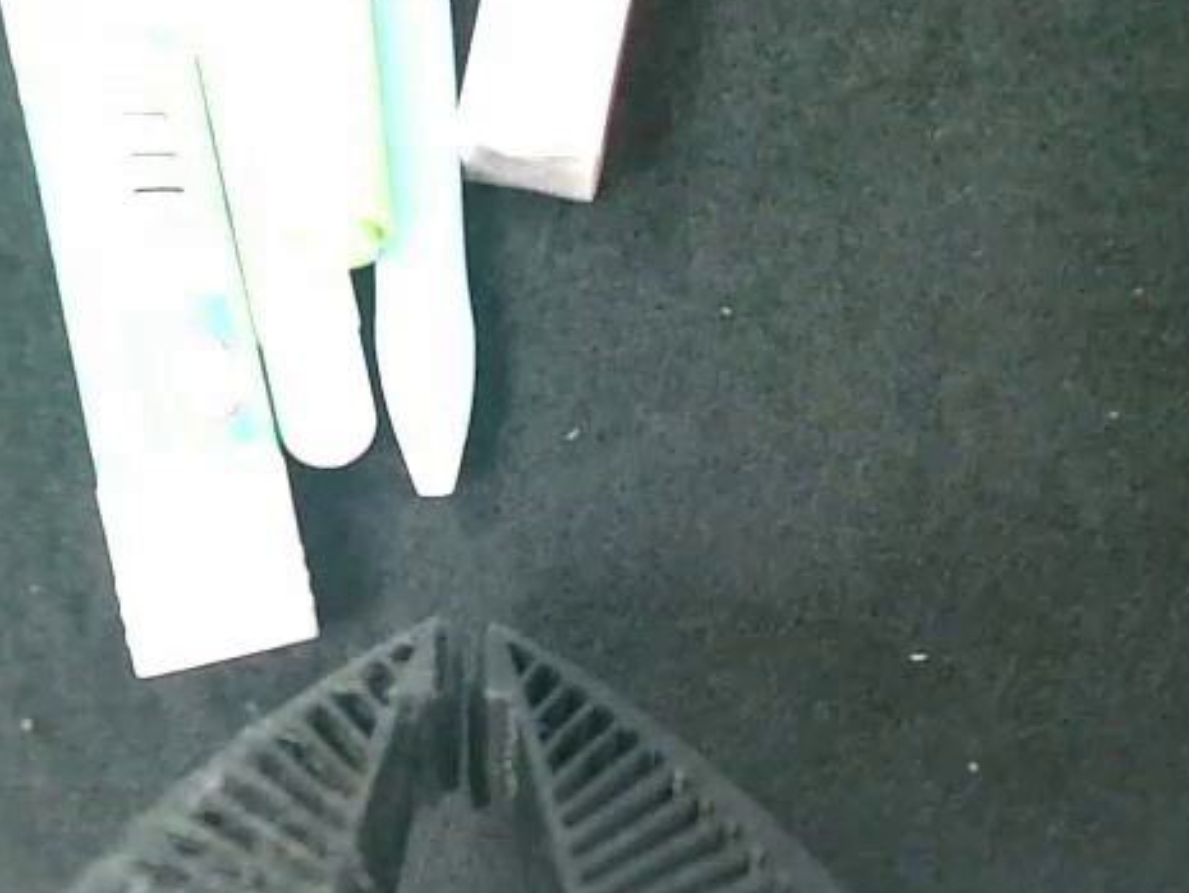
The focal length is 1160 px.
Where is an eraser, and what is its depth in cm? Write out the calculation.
Position in the image: (548, 34)
Edges: (476, 25), (619, 52)
Apparent size = sqrt((619 - 476)^2 + (52 - 25)^2) = 146 px
Real size ≈ 1.7 cm
Depth = focal length * real size / apparent size = 1160 * 1.7 / 146 = 13.5 cm
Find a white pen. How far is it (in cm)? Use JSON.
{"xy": [425, 303], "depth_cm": 13.6}
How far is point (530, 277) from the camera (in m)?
0.142
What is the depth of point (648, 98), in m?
0.142
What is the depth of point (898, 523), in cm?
14.0
